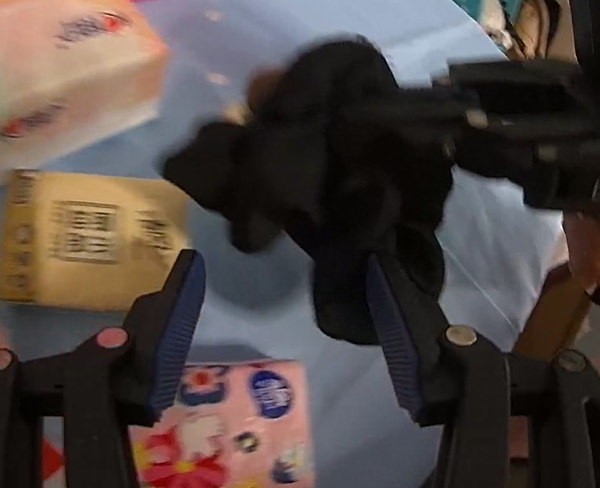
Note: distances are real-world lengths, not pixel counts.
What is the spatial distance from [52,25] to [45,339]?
0.400ft

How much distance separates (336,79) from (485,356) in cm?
10.2

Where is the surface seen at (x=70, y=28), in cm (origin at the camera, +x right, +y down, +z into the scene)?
(-8.8, -7.8, 11.8)

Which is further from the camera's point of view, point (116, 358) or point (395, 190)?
point (395, 190)

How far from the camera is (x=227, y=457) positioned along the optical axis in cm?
12.0

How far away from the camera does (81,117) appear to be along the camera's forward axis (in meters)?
0.14

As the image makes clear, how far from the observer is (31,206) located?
12.1 centimetres

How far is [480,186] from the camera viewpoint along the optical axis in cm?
26.2

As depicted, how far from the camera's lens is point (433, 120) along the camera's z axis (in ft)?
0.39

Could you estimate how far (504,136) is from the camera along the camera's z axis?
0.344 ft

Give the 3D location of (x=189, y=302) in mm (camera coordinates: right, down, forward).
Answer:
(-29, 16, 103)

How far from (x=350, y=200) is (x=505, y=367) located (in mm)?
75

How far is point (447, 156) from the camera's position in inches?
4.69

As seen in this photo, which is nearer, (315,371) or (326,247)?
(326,247)

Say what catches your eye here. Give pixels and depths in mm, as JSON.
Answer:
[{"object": "pink floral tissue pack", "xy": [229, 429], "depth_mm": 124}, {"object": "flat yellow printed pack", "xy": [84, 240], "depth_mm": 128}]

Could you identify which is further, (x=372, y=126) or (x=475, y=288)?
(x=475, y=288)

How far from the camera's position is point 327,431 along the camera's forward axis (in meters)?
0.16

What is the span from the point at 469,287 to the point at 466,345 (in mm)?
162
